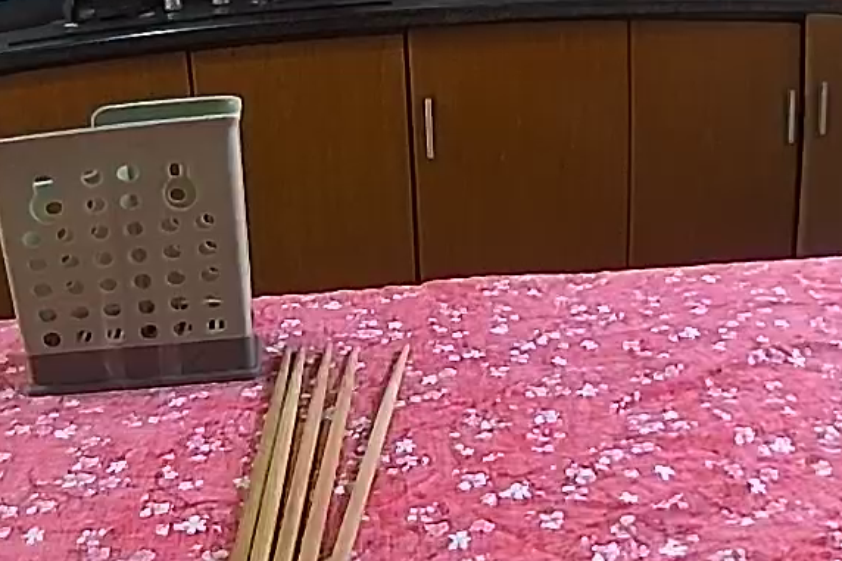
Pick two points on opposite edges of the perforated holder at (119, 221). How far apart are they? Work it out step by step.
Real size ≈ 12.9 cm
Edge pixels: (4, 255), (246, 235)
Size in the image = √((246 - 4)² + (255 - 235)²) = 243 px
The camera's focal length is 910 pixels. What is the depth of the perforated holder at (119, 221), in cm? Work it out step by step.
Distance from the camera = focal length · real size / size in the image = 910 · 12.9 / 243 = 48.3 cm
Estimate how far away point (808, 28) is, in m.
1.555
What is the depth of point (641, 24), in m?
1.545
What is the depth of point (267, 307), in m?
0.586
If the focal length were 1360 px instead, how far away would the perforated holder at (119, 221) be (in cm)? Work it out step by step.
Distance from the camera = focal length · real size / size in the image = 1360 · 12.9 / 243 = 72.2 cm
